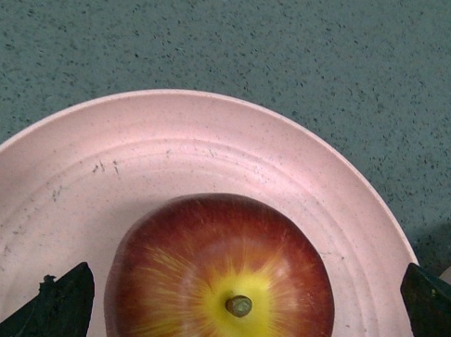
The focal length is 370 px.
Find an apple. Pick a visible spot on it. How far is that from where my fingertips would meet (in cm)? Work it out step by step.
Where the fingertips would meet: at (246, 276), depth ≈ 10.2 cm
Apple: at (219, 298), depth ≈ 10.2 cm
Forward = object depth − fingertip depth = 10.2 − 10.2 = 0.0 cm
Right of the fingertips ≈ -0.7 cm
Down from the fingertips ≈ 0.6 cm
Total distance = √(forward² + right² + down²) = √(0.0² + (-0.7)² + 0.6²) = 0.9 cm
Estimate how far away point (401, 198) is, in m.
0.228
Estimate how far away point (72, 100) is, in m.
0.200
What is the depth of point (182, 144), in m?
0.189
